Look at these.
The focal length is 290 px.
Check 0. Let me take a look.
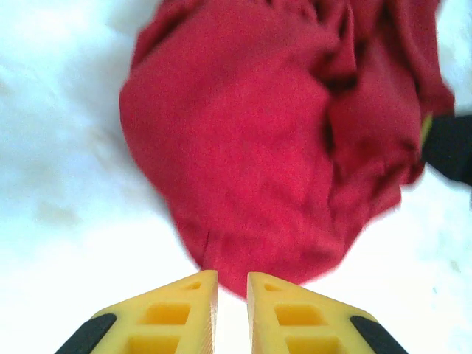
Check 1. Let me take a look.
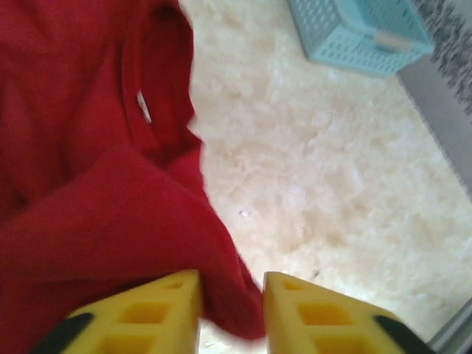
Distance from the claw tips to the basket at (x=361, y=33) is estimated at 42.6 centimeters.
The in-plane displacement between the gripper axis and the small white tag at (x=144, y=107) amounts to 7.9 centimeters left and 1.7 centimeters up.
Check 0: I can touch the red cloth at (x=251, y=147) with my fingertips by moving 1.0 centimeters right, 1.7 centimeters up and 8.4 centimeters forward.
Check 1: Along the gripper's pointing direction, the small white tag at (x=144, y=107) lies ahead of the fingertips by 18.8 centimeters.
